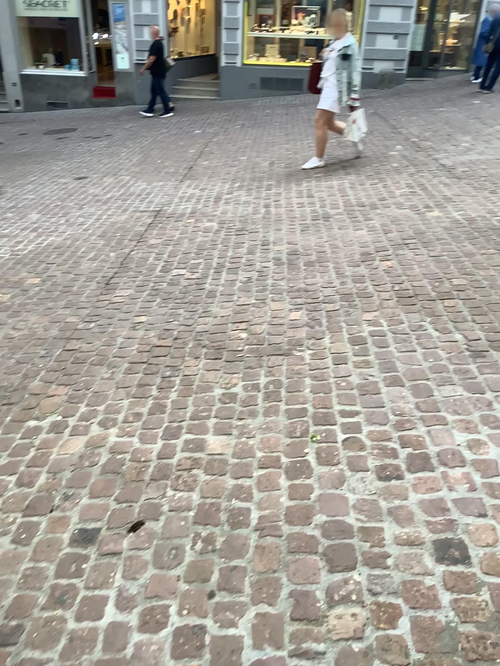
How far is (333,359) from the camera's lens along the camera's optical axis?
107 inches

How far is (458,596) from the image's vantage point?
60.2 inches

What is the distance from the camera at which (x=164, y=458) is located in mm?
2186

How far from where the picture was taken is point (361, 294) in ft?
11.0

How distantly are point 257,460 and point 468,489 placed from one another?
75 centimetres

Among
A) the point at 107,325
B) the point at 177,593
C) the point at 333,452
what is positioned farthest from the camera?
the point at 107,325

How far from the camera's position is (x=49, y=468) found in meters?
2.19

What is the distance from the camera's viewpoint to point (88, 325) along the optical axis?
3326mm

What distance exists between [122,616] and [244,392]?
3.75ft

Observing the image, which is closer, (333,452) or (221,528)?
(221,528)

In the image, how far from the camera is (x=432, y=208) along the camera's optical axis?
4.76 metres

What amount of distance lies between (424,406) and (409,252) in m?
1.85

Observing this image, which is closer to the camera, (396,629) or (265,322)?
(396,629)

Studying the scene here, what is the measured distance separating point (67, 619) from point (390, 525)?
1010 mm

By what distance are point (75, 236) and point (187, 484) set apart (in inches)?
135

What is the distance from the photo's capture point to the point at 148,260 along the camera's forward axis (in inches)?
168

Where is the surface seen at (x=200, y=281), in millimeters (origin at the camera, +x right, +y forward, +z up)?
(-331, 3785, 306)

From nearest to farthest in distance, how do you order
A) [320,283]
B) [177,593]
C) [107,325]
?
1. [177,593]
2. [107,325]
3. [320,283]

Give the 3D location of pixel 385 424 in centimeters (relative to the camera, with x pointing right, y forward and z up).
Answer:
(55, 223, -40)

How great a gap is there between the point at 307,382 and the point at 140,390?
0.79 meters

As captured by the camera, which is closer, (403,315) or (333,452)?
(333,452)

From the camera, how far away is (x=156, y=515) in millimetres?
1913

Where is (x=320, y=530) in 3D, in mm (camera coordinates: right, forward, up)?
(229, 1778, -659)
